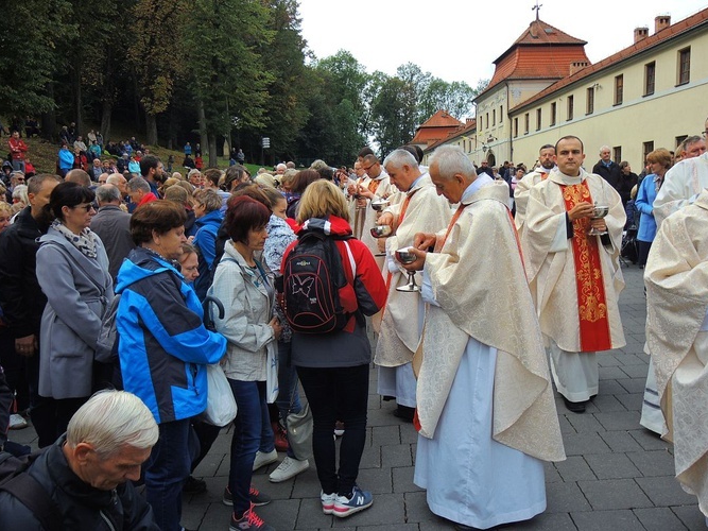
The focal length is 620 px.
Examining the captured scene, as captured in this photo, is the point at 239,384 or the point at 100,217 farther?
the point at 100,217

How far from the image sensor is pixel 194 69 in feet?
129

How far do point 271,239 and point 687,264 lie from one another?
2.64 meters

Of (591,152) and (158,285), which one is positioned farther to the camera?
(591,152)

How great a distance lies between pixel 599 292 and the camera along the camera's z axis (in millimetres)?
5344

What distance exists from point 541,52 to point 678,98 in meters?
27.5

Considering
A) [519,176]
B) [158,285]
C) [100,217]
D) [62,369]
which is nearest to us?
[158,285]

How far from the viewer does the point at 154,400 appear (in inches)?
119

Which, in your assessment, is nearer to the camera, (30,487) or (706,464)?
(30,487)

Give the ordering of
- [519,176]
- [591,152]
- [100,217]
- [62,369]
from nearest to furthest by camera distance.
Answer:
1. [62,369]
2. [100,217]
3. [519,176]
4. [591,152]

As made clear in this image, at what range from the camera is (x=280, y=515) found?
12.4 feet

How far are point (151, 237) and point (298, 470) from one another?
2058 mm

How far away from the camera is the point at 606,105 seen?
104ft

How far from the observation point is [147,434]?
2.12 m

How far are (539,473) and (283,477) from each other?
1728mm

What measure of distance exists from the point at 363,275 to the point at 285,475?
5.42 ft

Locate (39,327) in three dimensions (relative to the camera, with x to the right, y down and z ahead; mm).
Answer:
(-2168, 429, 4294)

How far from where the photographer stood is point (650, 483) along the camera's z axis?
12.8 feet

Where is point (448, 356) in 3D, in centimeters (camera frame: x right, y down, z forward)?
(53, 51, 345)

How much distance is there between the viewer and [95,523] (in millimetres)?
2073

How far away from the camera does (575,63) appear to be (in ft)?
140

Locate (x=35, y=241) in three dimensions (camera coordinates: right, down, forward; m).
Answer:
(-2.14, -0.16, 4.18)

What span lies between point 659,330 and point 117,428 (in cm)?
277
